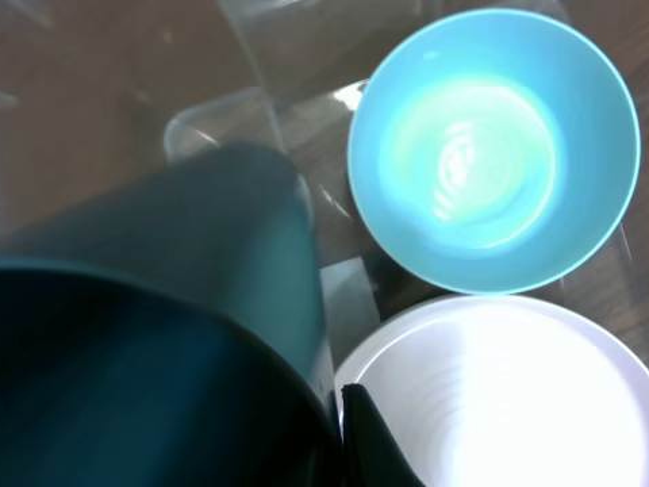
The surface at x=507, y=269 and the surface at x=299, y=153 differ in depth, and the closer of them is the surface at x=507, y=269.
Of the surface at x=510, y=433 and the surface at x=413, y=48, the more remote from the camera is the surface at x=510, y=433.
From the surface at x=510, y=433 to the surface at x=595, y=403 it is 4.7 centimetres.
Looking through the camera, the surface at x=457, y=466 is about 23.8 centimetres away.
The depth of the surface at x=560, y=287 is 24.7 centimetres.
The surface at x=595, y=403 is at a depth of 22.5 centimetres.
